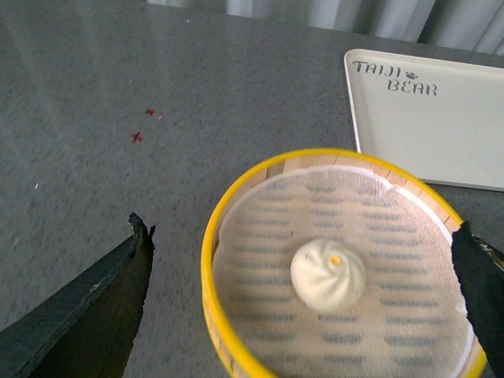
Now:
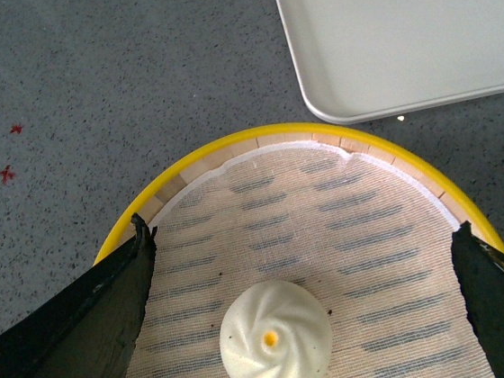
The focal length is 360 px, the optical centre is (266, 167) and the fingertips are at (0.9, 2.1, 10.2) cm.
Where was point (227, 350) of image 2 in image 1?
[302, 265]
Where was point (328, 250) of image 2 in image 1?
[365, 240]
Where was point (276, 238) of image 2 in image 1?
[332, 223]
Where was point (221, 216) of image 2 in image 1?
[297, 201]
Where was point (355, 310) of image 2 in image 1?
[378, 278]
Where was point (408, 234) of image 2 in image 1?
[419, 245]
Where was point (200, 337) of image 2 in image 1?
[272, 266]
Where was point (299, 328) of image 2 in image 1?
[351, 262]
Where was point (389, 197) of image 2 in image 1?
[410, 220]
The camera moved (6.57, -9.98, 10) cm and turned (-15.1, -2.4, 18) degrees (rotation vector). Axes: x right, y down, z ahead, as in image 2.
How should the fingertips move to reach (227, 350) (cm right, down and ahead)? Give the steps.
In image 1: (302, 265)
Lens distortion: small
Without the rotation = (302, 265) rotated by (15.1, 2.4, -18) degrees = (329, 152)
Disparity in y = 152 - 350 = -198 px
Pixels from centre = 152 - 167 = -15 px
Depth = (focal length × move down - pixels from centre × move ahead) / disparity = (360 × (-9.98) - (-15) × 10) / (-198) = (-3592.8 - (-150)) / (-198) = -3442.8 / (-198) = 17.4 cm
Right of the camera = (x - centre x) × depth / focal length = (227 - 266) × 17.4 / 360 = -1.9 cm
Down from the camera = (y - centre y) × depth / focal length = (350 - 167) × 17.4 / 360 = 8.8 cm
Offset = (right, down, depth) - fingertips = (-1.9, 8.8, 17.4) - (0.9, 2.1, 10.2) = (-2.8, 6.7, 7.2) cm
Between the fingers? no
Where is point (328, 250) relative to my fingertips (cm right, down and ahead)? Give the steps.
In image 1: (365, 240)
Lens distortion: small
Without the rotation = (365, 240) rotated by (15.1, 2.4, -18) degrees = (384, 109)
Disparity in y = 109 - 250 = -141 px
Pixels from centre = 109 - 167 = -58 px
Depth = (focal length × move down - pixels from centre × move ahead) / disparity = (360 × (-9.98) - (-58) × 10) / (-141) = (-3592.8 - (-580)) / (-141) = -3012.8 / (-141) = 21.4 cm
Right of the camera = (x - centre x) × depth / focal length = (328 - 266) × 21.4 / 360 = 3.7 cm
Down from the camera = (y - centre y) × depth / focal length = (250 - 167) × 21.4 / 360 = 4.9 cm
Offset = (right, down, depth) - fingertips = (3.7, 4.9, 21.4) - (0.9, 2.1, 10.2) = (2.8, 2.8, 11.2) cm
Between the fingers? no
